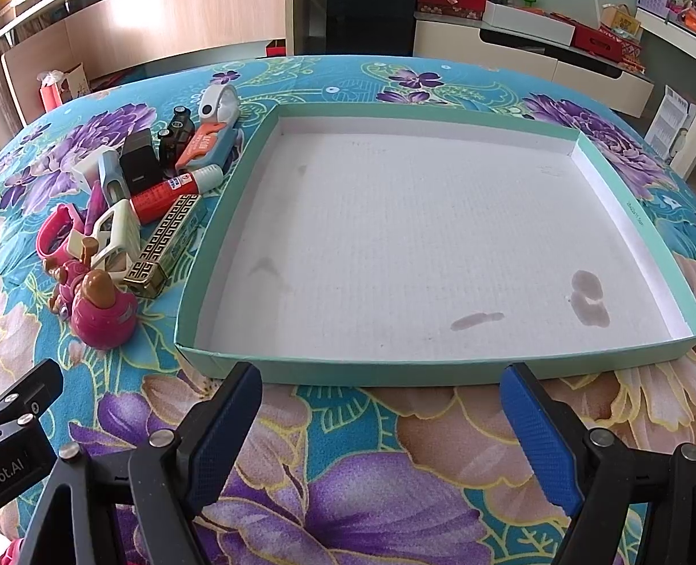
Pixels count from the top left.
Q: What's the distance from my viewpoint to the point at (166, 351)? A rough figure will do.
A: That's 17 centimeters.
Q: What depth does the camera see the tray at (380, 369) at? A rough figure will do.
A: It's about 14 centimeters away.
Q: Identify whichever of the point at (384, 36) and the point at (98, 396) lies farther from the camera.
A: The point at (384, 36) is more distant.
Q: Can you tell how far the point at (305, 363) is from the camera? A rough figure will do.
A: Looks like 14 centimeters.
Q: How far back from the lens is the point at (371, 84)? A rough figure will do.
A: 36 centimeters or so.
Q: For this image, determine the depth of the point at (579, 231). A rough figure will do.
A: About 22 centimeters from the camera.
